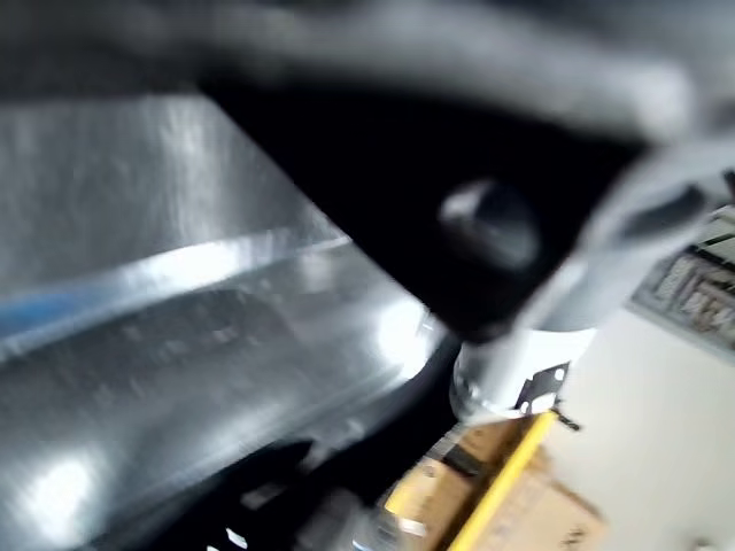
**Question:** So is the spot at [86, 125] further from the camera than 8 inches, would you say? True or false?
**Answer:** false

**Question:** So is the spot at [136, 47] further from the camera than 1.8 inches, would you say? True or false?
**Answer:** true

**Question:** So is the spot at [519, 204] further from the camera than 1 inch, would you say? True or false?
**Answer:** true

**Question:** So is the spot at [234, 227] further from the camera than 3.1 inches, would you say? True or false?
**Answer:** true

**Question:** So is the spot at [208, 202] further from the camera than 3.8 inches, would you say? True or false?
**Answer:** true

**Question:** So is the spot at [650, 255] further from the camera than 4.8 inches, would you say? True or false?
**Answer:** false

